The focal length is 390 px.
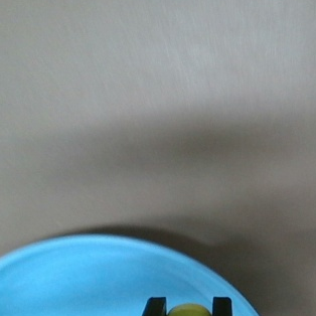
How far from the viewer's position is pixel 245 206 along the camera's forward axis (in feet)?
0.699

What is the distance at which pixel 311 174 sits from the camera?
0.206 metres

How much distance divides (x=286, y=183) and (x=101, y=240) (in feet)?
0.339

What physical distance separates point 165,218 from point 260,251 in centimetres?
5.8

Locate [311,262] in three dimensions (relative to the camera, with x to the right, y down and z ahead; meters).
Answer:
(0.088, 0.060, 0.213)

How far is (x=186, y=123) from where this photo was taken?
21.0cm

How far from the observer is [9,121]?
222 millimetres

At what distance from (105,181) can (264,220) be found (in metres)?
0.091

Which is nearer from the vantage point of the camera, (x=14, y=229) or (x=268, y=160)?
(x=268, y=160)

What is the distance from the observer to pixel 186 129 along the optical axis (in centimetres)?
21.1

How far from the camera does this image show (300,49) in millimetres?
197

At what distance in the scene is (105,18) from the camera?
207 mm

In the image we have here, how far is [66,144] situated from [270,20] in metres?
0.126

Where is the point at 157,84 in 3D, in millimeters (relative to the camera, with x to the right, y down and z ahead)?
(0, -38, 209)

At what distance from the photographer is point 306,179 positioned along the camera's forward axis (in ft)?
0.678
